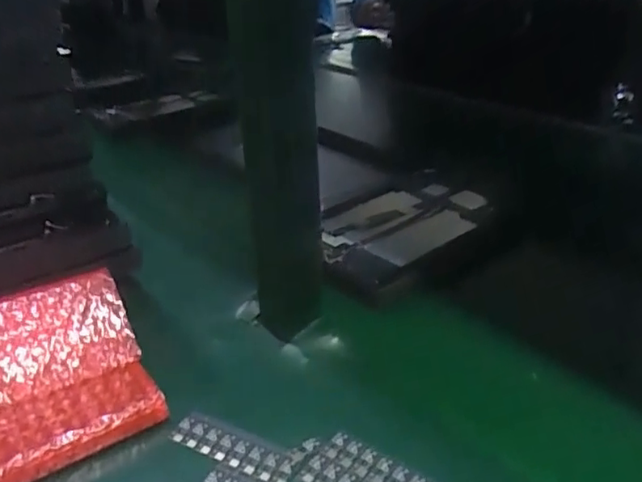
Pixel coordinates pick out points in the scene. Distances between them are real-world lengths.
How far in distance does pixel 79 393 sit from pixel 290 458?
0.162 meters

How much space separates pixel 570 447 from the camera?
40.5cm

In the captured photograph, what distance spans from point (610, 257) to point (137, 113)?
88.6 centimetres

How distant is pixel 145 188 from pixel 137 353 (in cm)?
49.1

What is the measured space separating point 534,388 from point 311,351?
6.84 inches

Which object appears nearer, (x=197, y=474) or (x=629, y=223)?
(x=197, y=474)

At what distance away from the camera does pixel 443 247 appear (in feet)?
1.967

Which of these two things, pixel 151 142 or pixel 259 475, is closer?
pixel 259 475

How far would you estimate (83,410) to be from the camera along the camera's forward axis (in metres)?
0.403

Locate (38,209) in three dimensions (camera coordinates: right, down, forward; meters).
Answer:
(-0.229, -0.025, 0.470)

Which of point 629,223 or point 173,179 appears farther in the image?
point 173,179

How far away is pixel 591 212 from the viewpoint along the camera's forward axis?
0.904 m

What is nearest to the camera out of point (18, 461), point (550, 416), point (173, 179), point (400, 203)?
point (18, 461)

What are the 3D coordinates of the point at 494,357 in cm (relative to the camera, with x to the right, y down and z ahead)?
(13.8, 9.3, 47.7)

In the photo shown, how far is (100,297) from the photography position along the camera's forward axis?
45.6 centimetres

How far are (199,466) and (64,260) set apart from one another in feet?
0.718

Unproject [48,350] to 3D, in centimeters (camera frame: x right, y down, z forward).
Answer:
(-20.2, 8.1, 42.8)

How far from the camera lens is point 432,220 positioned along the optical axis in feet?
2.099

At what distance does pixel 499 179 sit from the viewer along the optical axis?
36.93 inches

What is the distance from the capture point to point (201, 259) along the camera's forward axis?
65.7 centimetres

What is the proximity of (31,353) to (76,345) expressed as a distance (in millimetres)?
31

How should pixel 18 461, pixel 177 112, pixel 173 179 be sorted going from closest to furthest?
1. pixel 18 461
2. pixel 173 179
3. pixel 177 112

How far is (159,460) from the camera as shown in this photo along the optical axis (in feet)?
1.308
